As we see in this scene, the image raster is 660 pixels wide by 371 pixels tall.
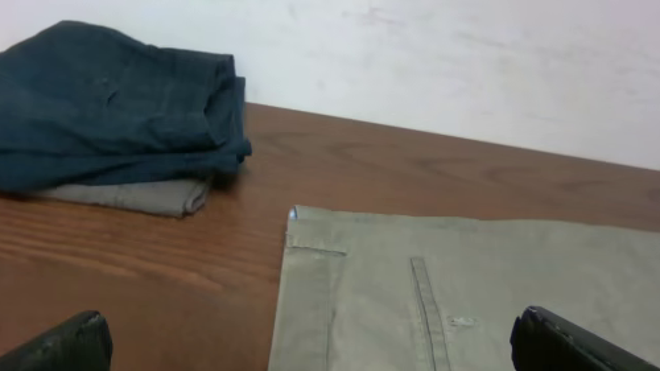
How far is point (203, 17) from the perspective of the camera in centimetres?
52.8

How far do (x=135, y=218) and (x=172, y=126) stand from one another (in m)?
0.086

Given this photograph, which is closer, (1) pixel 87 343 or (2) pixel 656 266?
(1) pixel 87 343

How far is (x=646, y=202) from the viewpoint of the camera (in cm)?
56.2

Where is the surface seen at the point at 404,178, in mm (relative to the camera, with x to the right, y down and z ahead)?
(86, -8, 502)

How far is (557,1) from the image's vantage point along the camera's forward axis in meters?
0.522

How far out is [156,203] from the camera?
0.363 metres

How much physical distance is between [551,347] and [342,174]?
0.402 m

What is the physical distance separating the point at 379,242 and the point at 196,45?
356 mm

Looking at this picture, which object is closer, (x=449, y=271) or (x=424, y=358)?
(x=424, y=358)

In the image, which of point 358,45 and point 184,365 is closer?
point 184,365

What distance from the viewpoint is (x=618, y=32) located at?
0.539 meters

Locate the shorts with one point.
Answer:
(508,312)

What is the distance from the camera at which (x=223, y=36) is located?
1.773 feet

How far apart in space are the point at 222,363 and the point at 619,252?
407mm

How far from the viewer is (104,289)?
0.967 feet

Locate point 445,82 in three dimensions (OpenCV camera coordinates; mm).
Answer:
(153, -137, 574)

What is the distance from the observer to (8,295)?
0.276 metres
